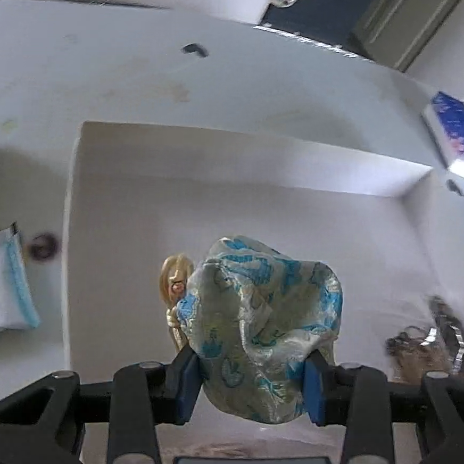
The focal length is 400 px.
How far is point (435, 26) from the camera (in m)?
1.692
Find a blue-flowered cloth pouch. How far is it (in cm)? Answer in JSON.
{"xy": [256, 308], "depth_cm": 13.3}
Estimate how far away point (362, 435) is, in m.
0.070
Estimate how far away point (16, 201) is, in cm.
23.1
